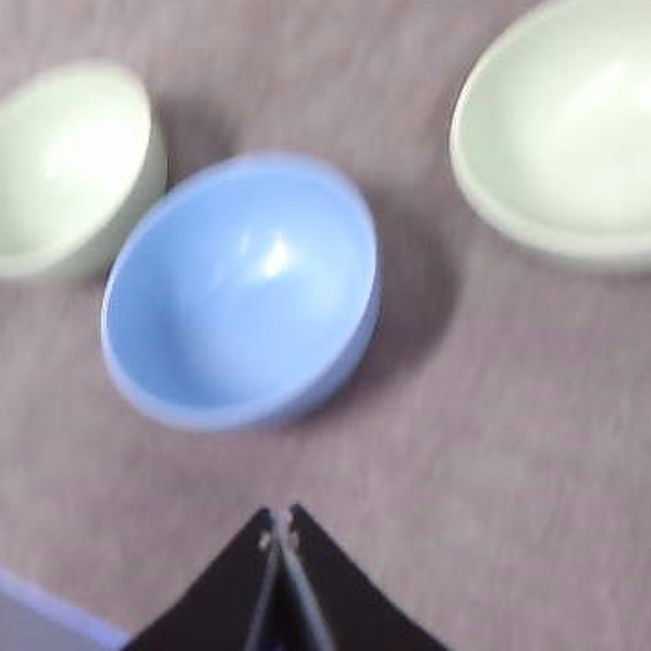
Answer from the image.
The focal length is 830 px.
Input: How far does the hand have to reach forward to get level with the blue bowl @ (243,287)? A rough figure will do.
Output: 30 centimeters
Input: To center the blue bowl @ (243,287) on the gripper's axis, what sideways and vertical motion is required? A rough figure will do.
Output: 2 centimeters to the left; 4 centimeters down
